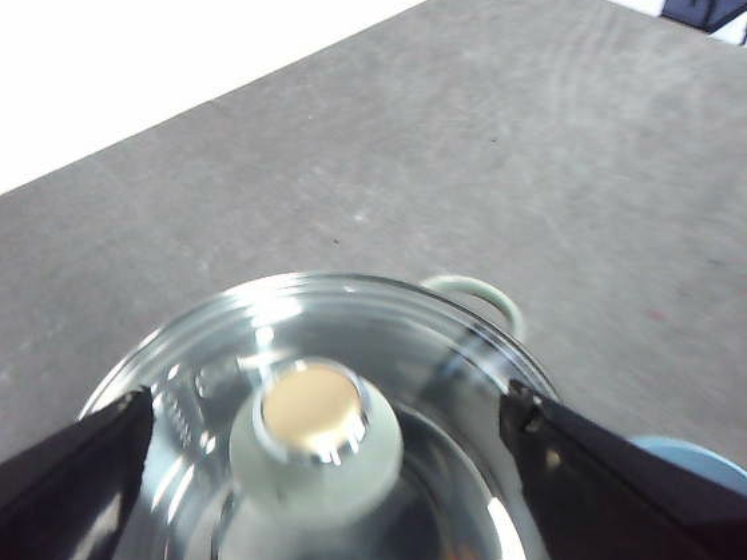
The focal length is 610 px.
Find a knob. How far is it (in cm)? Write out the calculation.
Pixel: (313, 427)
Edge pixels: (256, 393), (377, 504)
Apparent size = √((377 - 256)² + (504 - 393)²) = 164 px
Physical size ≈ 6.4 cm
Depth = focal length × physical size / apparent size = 610 × 6.4 / 164 = 23.8 cm
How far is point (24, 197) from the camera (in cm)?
63.3
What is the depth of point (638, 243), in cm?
53.9
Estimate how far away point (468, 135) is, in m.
0.653
